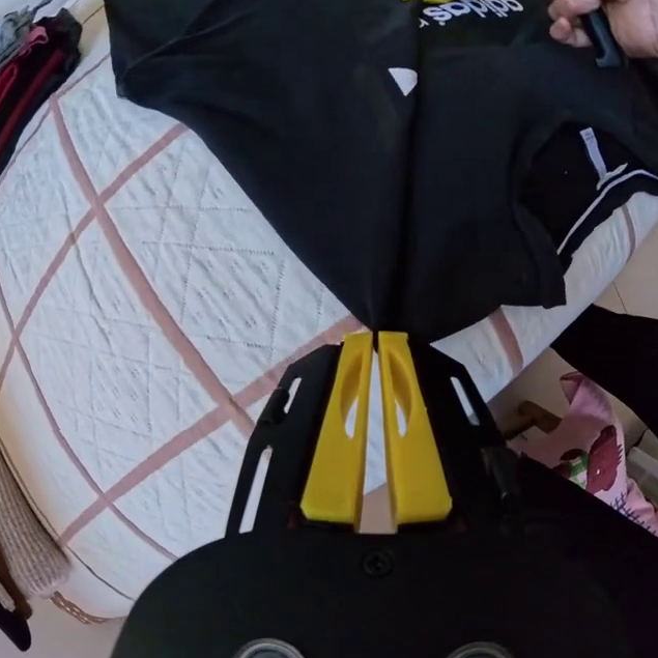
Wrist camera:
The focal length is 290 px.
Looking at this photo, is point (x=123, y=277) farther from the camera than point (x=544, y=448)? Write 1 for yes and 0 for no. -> 0
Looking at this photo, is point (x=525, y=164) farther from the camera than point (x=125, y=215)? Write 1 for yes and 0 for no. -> 0
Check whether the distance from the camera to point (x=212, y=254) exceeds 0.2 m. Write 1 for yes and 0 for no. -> 0
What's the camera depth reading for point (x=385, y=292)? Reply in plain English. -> That's 0.156 m.
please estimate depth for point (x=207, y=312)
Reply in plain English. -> 0.172 m.
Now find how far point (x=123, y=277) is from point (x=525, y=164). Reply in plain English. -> My estimate is 0.279 m.
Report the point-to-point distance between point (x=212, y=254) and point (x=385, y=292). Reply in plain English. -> Estimated: 0.106 m.
